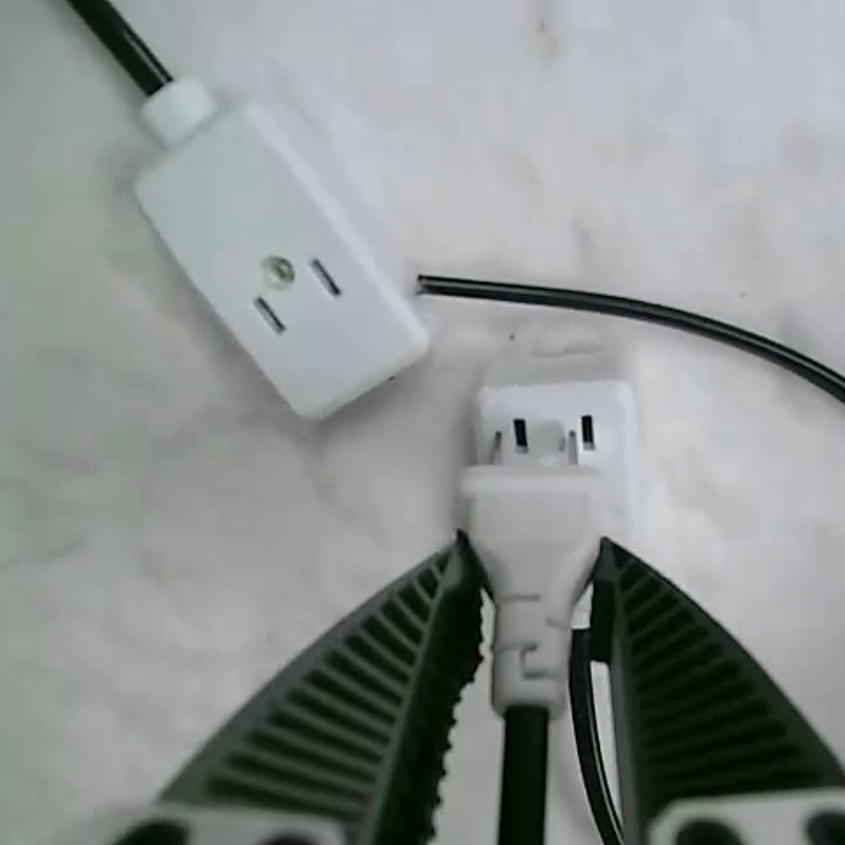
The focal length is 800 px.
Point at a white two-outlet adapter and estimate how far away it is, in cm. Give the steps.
Location: (284, 259)
Opposite edges: (202, 293), (332, 190)
Apparent span = √((332 - 202)² + (293 - 190)²) = 166 px
Physical span ≈ 2.9 cm
Depth = focal length × physical span / apparent span = 800 × 2.9 / 166 = 14.0 cm
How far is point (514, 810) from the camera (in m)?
0.10
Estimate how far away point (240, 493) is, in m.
0.17
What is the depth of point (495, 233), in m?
0.15
